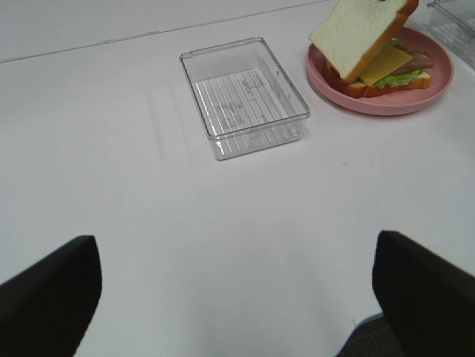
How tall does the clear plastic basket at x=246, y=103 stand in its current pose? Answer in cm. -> 4.7 centimeters
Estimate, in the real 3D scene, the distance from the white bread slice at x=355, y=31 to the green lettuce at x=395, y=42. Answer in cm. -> 11.5 centimeters
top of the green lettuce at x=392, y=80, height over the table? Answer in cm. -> 2.9 centimeters
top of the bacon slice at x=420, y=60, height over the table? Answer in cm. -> 3.6 centimeters
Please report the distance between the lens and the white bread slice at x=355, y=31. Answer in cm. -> 50.5 centimeters
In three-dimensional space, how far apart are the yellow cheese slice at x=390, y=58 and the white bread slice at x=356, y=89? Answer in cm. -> 7.4 centimeters
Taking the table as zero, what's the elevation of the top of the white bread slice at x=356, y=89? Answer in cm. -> 2.4 centimeters
